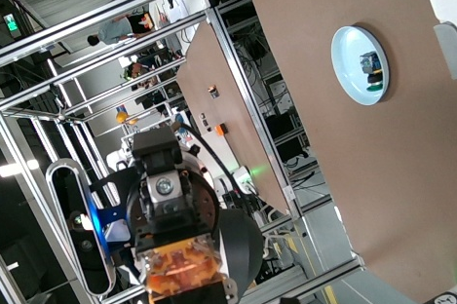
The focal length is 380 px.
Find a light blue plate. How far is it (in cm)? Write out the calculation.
Location: (352, 42)
Edges: (347, 26), (373, 103)
Span in the image = √((373 - 347)² + (103 - 26)²) = 81 px
Physical span ≈ 17.7 cm
Distance = focal length · physical span / span in the image = 380 · 17.7 / 81 = 83.0 cm
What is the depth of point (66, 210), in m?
0.32
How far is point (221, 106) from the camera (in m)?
2.50
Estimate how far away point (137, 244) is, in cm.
28.1
